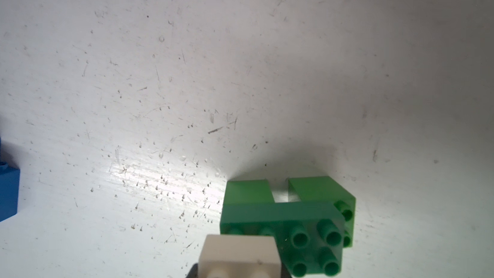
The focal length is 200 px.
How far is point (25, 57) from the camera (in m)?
0.14
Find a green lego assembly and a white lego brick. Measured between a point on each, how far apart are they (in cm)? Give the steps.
Green lego assembly: at (307, 224), depth ≈ 10.4 cm
White lego brick: at (238, 263), depth ≈ 7.6 cm
Gap across the image ≈ 3.6 cm
Depth gap = 10.4 - 7.6 = 2.8 cm
Total distance = sqrt(gap across the image^2 + depth gap^2) = sqrt(3.6^2 + 2.8^2) = 4.6 cm
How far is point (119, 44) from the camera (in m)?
0.14
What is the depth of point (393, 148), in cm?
15.1
